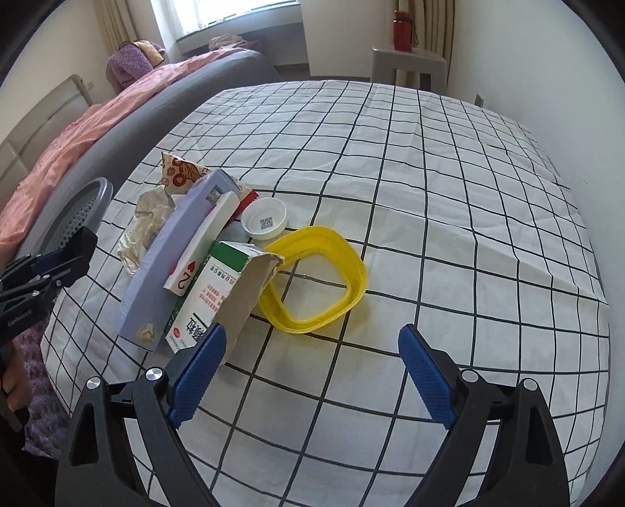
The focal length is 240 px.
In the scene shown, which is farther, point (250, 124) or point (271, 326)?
point (250, 124)

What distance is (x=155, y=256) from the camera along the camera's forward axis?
141mm

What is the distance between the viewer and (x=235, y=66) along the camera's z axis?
697 millimetres

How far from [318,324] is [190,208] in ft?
0.41

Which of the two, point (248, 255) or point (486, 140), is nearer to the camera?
point (248, 255)

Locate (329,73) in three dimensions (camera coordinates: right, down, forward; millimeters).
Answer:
(131, -1511, 1483)

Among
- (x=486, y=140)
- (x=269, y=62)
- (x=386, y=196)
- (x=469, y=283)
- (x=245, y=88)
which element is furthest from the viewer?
(x=269, y=62)

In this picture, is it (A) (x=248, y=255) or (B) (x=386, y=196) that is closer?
(A) (x=248, y=255)

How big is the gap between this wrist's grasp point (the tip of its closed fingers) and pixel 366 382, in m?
0.05

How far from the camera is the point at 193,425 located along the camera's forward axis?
0.399 ft

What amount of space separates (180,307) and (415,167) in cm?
25.3

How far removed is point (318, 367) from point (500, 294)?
0.15 m

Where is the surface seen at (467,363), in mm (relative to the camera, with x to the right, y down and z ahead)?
(104, 69, 126)

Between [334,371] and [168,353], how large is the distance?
0.414ft

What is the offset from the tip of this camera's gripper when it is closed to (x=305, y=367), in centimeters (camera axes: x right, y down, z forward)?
(-0.6, 3.0, 1.1)

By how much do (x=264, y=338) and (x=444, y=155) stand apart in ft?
0.90

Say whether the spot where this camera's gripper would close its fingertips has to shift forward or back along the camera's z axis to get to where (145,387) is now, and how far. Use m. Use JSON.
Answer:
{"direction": "back", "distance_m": 0.072}

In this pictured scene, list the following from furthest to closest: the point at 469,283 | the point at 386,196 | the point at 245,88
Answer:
1. the point at 245,88
2. the point at 386,196
3. the point at 469,283

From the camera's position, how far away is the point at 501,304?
14.2 cm

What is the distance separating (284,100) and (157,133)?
427 mm

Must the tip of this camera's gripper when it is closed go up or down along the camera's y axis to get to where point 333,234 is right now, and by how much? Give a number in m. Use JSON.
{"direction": "up", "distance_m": 0.056}

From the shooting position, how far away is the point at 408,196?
0.656 feet

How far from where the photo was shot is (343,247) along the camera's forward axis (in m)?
0.16

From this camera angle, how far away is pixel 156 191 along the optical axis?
0.626 ft

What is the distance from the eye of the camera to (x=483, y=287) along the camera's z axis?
5.99 inches

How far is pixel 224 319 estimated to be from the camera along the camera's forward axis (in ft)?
0.42

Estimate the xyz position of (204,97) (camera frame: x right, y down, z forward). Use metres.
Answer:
(-0.374, -0.566, 0.623)
